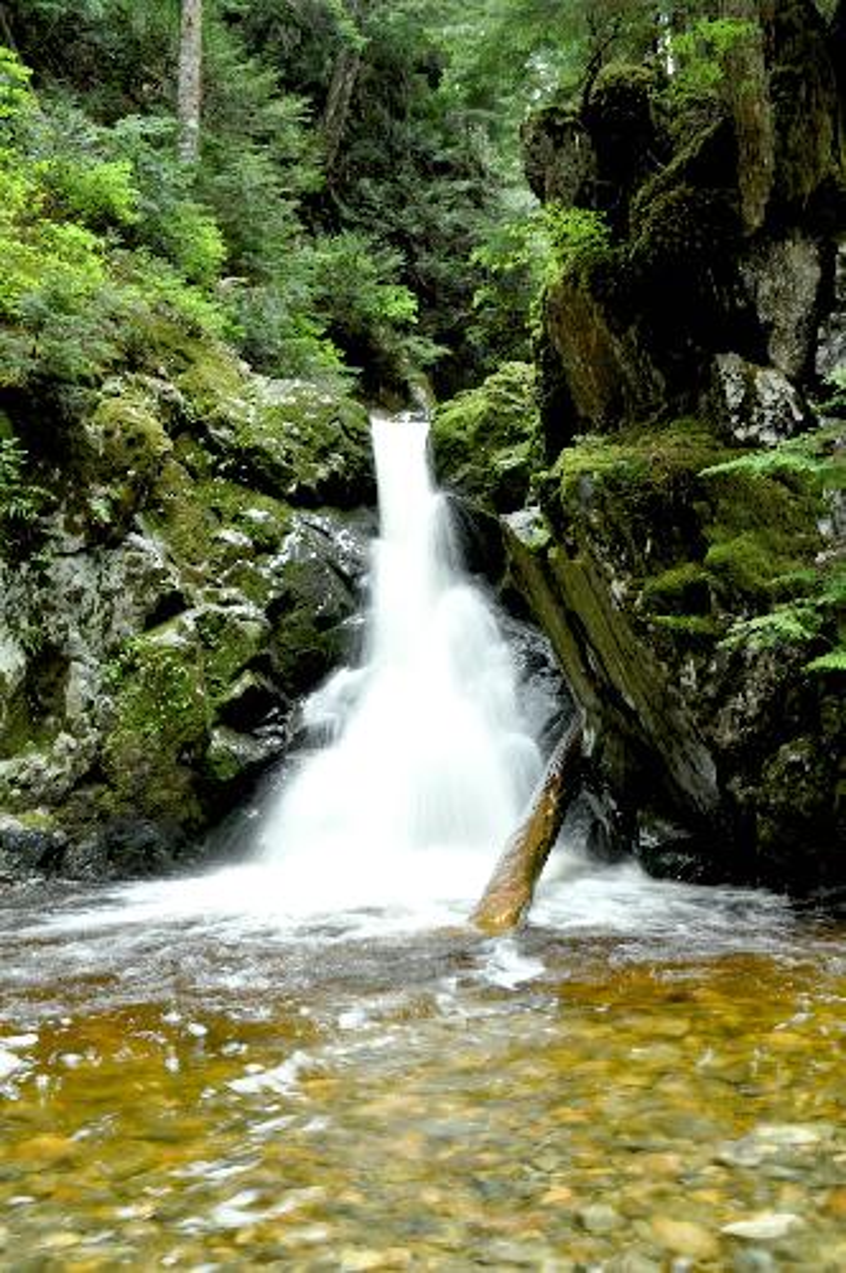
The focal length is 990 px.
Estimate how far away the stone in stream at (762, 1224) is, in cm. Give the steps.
Opposite edges: (723, 1226), (801, 1226)
Actual size ≈ 21.1 cm
Size in pixels = 801 - 723 = 78 px
Distance = focal length · actual size / size in pixels = 990 · 21.1 / 78 = 267.8 cm
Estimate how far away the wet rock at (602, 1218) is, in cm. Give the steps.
Opposite edges: (577, 1218), (621, 1218)
Actual size ≈ 12.3 cm
Size in pixels = 621 - 577 = 44 px
Distance = focal length · actual size / size in pixels = 990 · 12.3 / 44 = 276.8 cm
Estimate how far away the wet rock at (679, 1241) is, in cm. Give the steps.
Opposite edges: (651, 1230), (716, 1246)
Actual size ≈ 17.7 cm
Size in pixels = √((716 - 651)² + (1246 - 1230)²) = 67 px
Distance = focal length · actual size / size in pixels = 990 · 17.7 / 67 = 261.5 cm
